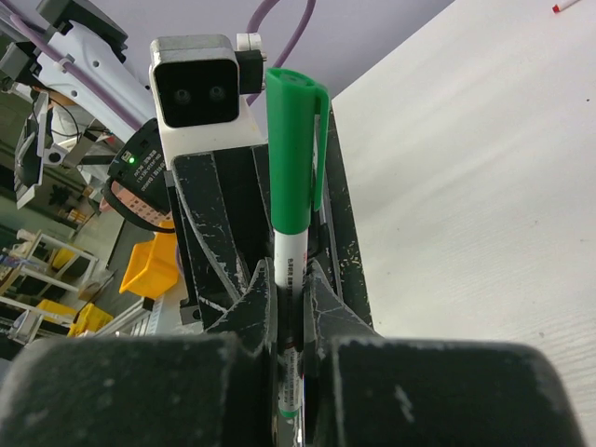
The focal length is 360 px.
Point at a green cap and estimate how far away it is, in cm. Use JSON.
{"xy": [296, 98], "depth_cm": 7.8}
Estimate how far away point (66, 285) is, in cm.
410.5
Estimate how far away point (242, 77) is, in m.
0.193
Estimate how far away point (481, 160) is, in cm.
41.5
